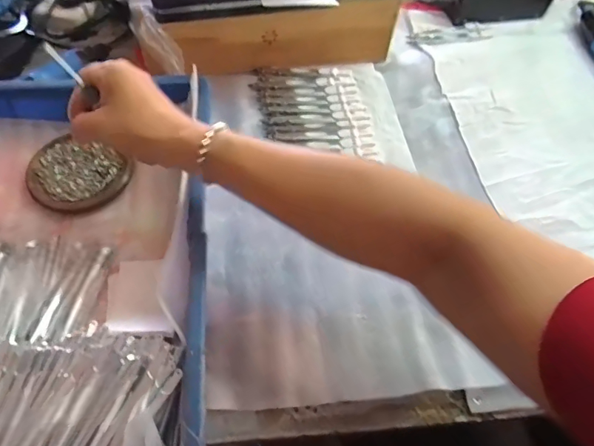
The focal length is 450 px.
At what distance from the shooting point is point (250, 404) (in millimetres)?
389

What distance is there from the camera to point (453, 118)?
0.610m

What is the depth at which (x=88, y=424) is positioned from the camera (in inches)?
12.61

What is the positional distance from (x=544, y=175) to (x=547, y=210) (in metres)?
0.050

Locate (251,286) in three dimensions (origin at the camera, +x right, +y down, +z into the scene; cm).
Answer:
(-4.5, 6.3, 45.0)

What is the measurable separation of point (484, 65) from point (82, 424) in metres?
0.695

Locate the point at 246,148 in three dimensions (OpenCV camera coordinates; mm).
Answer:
(-37, -54, 334)

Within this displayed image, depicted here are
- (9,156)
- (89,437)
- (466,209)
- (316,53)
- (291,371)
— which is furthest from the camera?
(316,53)

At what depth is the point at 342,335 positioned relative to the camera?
0.424 metres

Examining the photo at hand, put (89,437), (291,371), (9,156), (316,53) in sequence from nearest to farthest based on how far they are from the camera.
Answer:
(89,437), (291,371), (9,156), (316,53)

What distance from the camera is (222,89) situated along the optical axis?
0.619m

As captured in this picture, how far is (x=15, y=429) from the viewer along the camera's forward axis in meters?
0.317

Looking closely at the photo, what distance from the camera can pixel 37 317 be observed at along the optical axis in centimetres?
40.6

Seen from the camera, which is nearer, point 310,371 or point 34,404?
point 34,404

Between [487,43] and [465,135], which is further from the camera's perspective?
[487,43]

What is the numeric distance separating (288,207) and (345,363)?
16.1 centimetres

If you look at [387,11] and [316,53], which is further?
[316,53]

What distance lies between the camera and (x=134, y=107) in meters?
0.351

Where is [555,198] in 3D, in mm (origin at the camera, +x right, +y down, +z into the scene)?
(297, -28, 539)

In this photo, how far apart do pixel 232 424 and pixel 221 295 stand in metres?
0.124

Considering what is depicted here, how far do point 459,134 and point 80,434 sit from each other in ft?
1.736

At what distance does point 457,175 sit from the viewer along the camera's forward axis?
56.5 centimetres

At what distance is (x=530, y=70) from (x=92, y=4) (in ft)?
2.234
